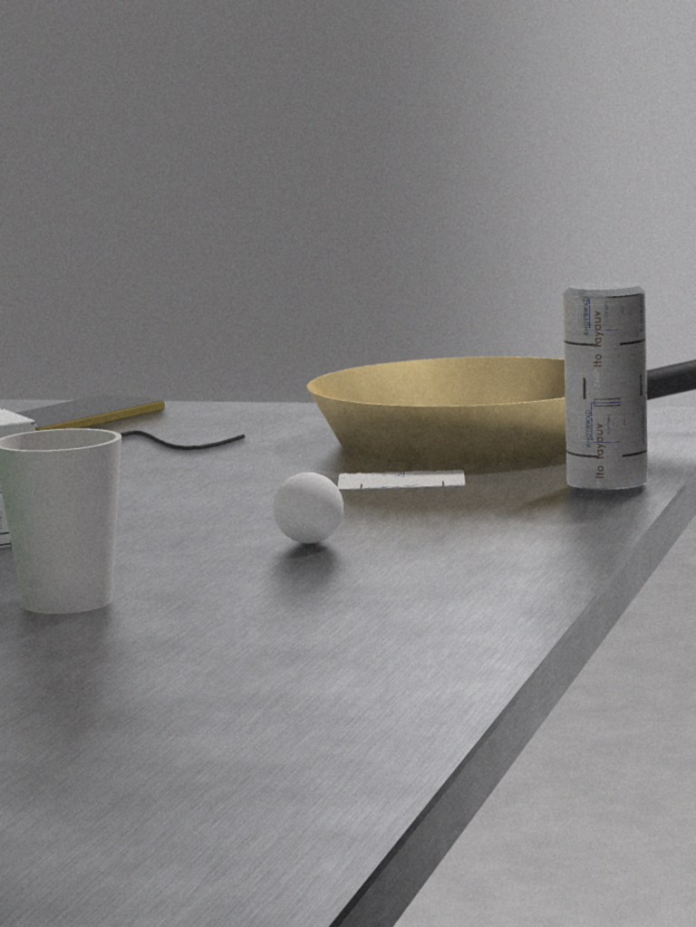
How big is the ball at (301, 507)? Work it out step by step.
True size ~ 4.2 cm
Opposite edges: (273, 507), (343, 507)
Size in pixels = 343 - 273 = 70 px
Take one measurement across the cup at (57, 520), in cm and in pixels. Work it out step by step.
True size ~ 5.8 cm
Opposite edges: (7, 520), (116, 520)
Size in pixels = 116 - 7 = 109 px
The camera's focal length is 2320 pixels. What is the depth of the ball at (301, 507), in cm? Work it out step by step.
Distance from the camera = focal length * true size / size in pixels = 2320 * 4.2 / 70 = 139.2 cm
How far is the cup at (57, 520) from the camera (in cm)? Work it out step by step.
Distance from the camera = focal length * true size / size in pixels = 2320 * 5.8 / 109 = 123.4 cm
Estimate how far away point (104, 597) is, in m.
1.265
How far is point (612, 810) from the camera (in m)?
3.043
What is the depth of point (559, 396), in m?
1.795
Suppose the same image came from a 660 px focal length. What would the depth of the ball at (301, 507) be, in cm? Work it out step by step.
Distance from the camera = focal length * true size / size in pixels = 660 * 4.2 / 70 = 39.6 cm
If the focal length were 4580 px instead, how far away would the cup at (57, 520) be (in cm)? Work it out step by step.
Distance from the camera = focal length * true size / size in pixels = 4580 * 5.8 / 109 = 243.7 cm
